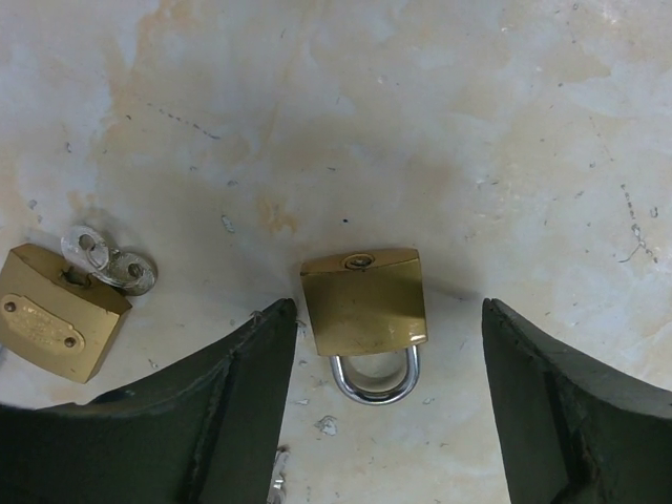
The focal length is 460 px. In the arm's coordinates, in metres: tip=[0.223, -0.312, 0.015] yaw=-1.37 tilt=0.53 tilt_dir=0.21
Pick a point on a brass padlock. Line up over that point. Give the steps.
Brass padlock: at (54, 315)
Where the gripper would land: (387, 311)
Offset right in the picture ≈ -0.100 m
Offset up in the picture ≈ 0.004 m
Picture right, in the arm's axes = (cos(yaw), sin(yaw)) = (cos(-1.37), sin(-1.37)) = (0.199, -0.980)
Picture up, in the arm's axes = (-sin(yaw), cos(yaw)) = (0.980, 0.199)
Move = offset right * picture right + offset up * picture up = -0.100 * (0.199, -0.980) + 0.004 * (0.980, 0.199) = (-0.016, 0.099) m
Target = tip + move = (0.223, -0.312) + (-0.016, 0.099) = (0.207, -0.213) m
Length of the move = sqrt((-0.016)^2 + 0.099^2) = 0.100 m
Lined up already (within 0.02 m)? 0.100 >= 0.02, so no
